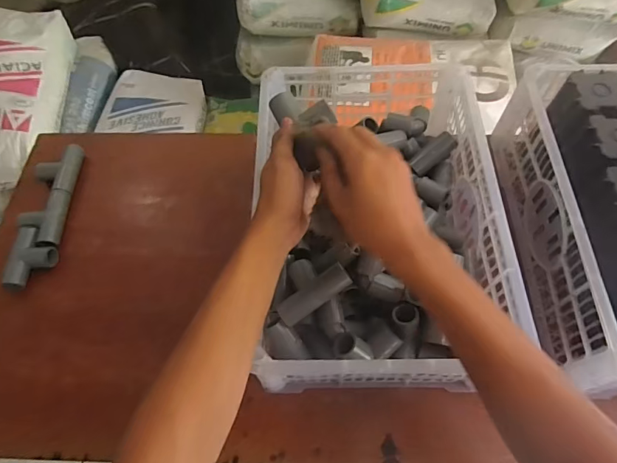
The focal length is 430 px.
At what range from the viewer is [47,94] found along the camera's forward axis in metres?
1.12

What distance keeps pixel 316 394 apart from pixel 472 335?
0.25 m

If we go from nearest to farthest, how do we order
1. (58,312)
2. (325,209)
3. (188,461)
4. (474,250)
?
(188,461) < (325,209) < (474,250) < (58,312)

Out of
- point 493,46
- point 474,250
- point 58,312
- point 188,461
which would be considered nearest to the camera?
point 188,461

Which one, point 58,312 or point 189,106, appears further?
point 189,106

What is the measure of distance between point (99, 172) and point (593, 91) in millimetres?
719

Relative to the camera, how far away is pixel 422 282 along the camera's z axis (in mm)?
347

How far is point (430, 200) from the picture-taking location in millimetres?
546

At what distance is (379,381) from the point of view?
0.51m

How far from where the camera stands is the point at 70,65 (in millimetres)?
1234

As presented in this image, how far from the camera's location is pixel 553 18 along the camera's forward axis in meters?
1.21

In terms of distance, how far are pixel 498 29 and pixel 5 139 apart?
132.9 centimetres

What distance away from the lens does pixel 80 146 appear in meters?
0.70

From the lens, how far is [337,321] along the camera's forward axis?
48.1cm

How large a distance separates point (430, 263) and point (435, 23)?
1.04 metres

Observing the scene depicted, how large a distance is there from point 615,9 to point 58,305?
143.0cm

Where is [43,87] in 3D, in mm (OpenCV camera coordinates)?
(-688, -375, 1113)

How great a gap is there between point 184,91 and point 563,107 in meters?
1.04

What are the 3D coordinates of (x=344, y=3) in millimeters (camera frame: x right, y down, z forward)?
(102, -650, 1218)

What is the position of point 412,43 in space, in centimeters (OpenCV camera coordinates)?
(26.5, -48.0, 109.4)

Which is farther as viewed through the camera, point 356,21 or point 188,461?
point 356,21

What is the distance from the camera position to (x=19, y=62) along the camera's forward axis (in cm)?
110.0

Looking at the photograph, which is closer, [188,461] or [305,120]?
[188,461]
